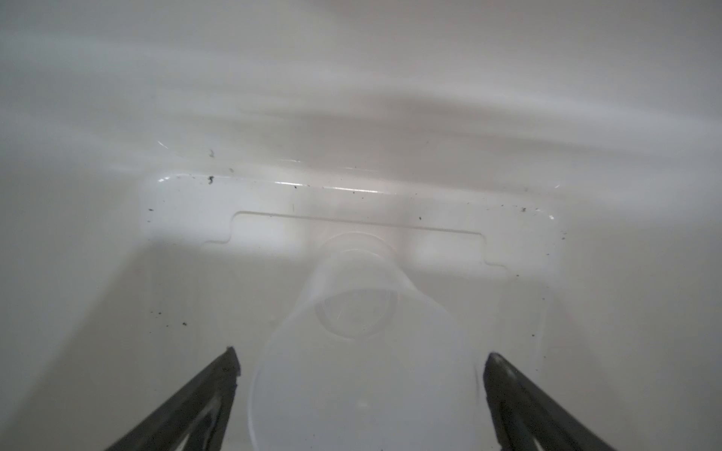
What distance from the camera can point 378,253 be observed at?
17.2 centimetres

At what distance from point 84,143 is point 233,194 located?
0.302ft

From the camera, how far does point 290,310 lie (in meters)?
0.17

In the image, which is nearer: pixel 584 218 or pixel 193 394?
pixel 193 394

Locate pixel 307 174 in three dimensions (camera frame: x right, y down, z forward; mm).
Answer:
(-34, -30, 165)

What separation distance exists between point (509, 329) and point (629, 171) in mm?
130

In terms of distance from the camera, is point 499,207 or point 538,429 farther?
point 499,207

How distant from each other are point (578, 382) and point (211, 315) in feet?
0.88

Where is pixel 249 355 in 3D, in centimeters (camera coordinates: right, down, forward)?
(-7.6, 8.4, 17.5)

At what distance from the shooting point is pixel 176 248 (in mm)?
166

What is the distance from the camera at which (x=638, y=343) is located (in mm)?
187

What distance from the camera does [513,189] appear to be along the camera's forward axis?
17.2 cm

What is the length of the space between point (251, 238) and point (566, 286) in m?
0.22

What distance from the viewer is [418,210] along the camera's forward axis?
0.560ft

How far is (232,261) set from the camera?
6.63 inches

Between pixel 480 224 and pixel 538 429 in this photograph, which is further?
pixel 480 224

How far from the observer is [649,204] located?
0.18 metres
